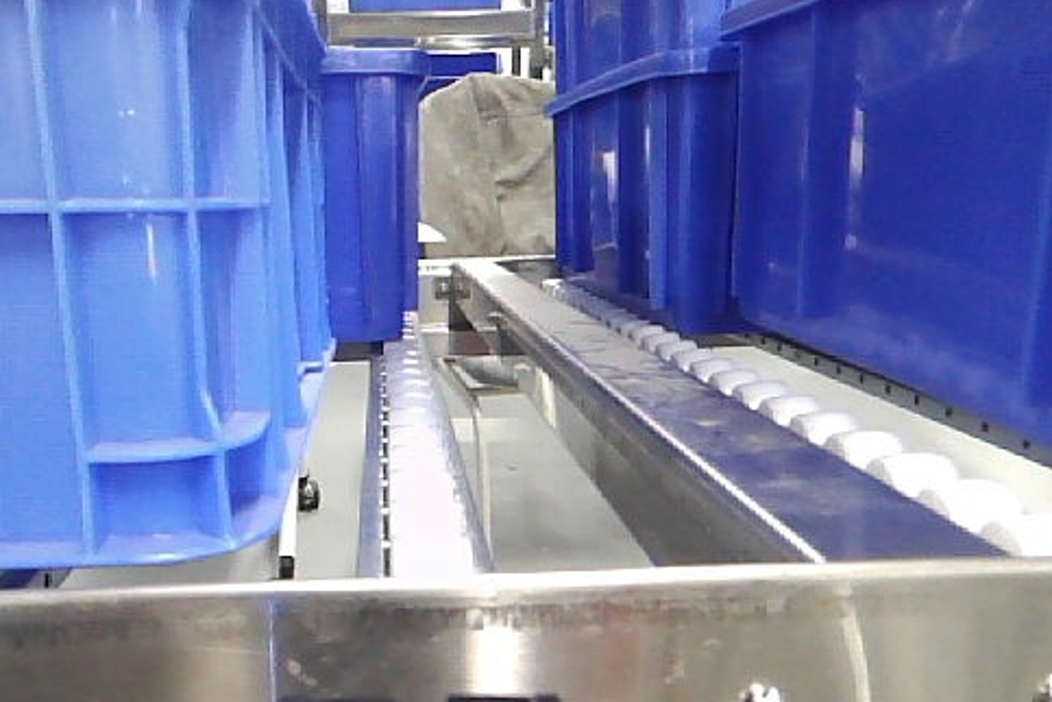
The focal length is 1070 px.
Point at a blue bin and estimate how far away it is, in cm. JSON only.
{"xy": [373, 86], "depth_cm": 60.3}
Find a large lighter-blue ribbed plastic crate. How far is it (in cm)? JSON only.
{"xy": [25, 336], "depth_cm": 23.5}
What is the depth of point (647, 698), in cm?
21.0
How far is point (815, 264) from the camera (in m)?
0.558
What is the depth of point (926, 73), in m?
0.421
